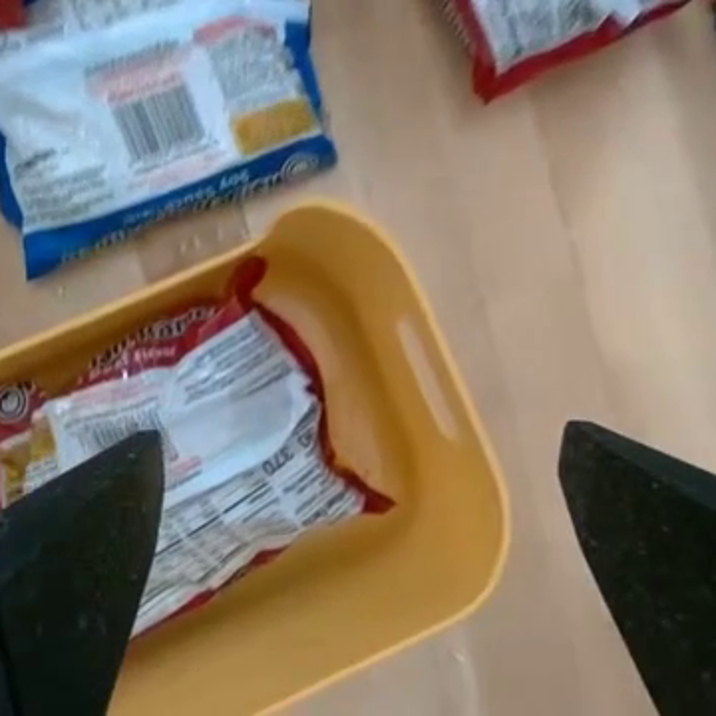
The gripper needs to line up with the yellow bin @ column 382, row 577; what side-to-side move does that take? 2.3 centimeters right
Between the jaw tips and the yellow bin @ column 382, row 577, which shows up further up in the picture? the jaw tips
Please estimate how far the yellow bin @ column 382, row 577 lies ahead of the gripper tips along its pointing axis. 10.7 centimeters
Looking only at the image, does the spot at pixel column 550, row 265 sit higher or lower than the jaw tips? higher
